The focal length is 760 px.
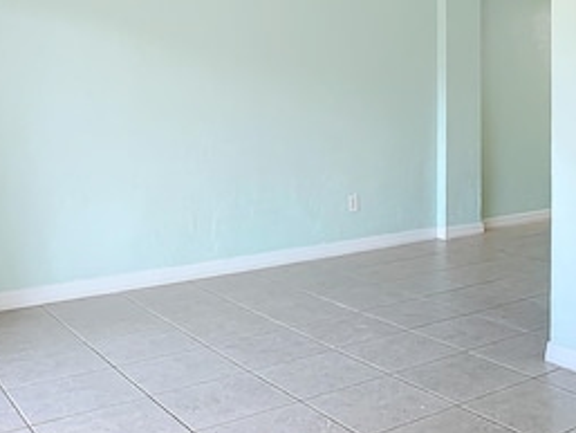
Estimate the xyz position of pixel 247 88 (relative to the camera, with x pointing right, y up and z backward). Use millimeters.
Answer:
(-247, 831, -5024)

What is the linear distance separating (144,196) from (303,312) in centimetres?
129

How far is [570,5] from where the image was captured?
9.40ft

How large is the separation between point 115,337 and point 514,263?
2512 mm

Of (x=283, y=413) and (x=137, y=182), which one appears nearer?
(x=283, y=413)

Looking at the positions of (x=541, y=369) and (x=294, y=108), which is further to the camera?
(x=294, y=108)

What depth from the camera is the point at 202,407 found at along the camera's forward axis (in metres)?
3.05

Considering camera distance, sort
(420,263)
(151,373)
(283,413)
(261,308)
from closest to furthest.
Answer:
(283,413) < (151,373) < (261,308) < (420,263)

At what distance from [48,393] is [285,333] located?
105 cm

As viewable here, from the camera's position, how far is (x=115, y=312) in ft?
14.4

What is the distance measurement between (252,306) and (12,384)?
1287 mm

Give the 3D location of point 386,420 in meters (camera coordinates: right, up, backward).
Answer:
(0.36, -0.70, -2.78)

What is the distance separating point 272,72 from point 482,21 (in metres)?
1.96

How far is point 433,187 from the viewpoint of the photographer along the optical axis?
5898 millimetres

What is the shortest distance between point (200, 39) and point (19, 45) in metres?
1.00

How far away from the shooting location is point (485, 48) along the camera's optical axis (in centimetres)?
598

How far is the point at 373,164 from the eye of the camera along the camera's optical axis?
5581 mm

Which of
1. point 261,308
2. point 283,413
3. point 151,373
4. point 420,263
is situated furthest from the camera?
point 420,263

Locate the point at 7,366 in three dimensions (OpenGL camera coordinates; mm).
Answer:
(-1127, -599, -3649)

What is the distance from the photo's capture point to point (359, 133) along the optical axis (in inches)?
216

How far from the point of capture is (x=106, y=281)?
4.79m

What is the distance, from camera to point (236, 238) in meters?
5.16

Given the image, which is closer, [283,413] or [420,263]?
[283,413]
